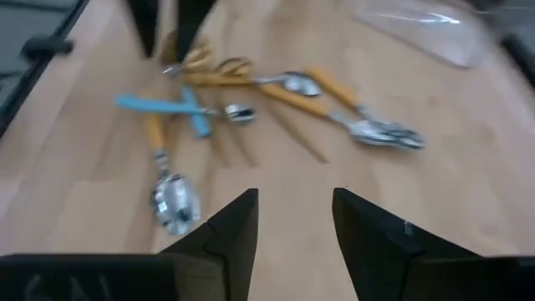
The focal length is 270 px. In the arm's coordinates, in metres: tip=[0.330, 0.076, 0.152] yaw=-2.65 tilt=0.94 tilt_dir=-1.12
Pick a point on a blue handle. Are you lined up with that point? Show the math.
Blue handle: pixel (149, 105)
Where the gripper would land, going straight down: (270, 270)
Gap right in the picture ≈ -0.139 m
Gap up in the picture ≈ 0.163 m
Picture right, in the arm's axes = (cos(yaw), sin(yaw)) = (cos(-2.65), sin(-2.65)) = (-0.882, -0.472)
Picture up, in the arm's axes = (-sin(yaw), cos(yaw)) = (0.472, -0.882)
Move = gap right * picture right + gap up * picture up = -0.139 * (-0.882, -0.472) + 0.163 * (0.472, -0.882) = (0.200, -0.078) m
New position = tip + move = (0.330, 0.076) + (0.200, -0.078) = (0.530, -0.002) m
Length of the move = sqrt(0.200^2 + (-0.078)^2) = 0.215 m
Lined up (within 0.02 m)? 0.215 >= 0.02, so no
